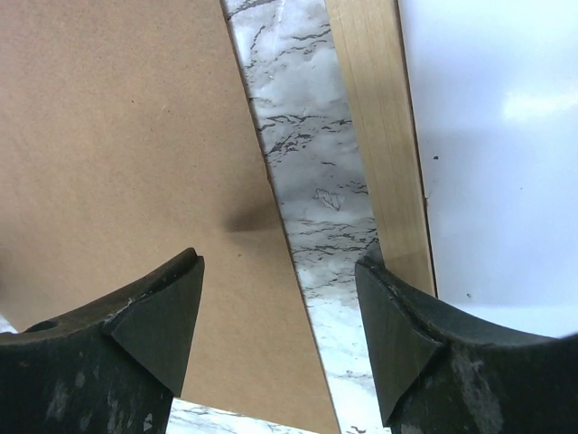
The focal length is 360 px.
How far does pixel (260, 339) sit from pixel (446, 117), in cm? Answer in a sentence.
Pixel (446, 117) and pixel (260, 339) are 15.8 cm apart.
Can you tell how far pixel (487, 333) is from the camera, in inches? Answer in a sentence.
In this image, the depth of pixel (487, 333) is roughly 2.8 in.
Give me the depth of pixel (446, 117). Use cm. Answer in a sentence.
The distance between the lens and pixel (446, 117) is 10.5 cm.
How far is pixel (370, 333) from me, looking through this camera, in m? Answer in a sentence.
The estimated depth of pixel (370, 333) from the camera is 0.122 m.
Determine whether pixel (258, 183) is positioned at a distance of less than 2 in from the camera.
no
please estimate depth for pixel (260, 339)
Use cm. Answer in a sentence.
Seen from the camera, pixel (260, 339) lies at a depth of 20.9 cm.
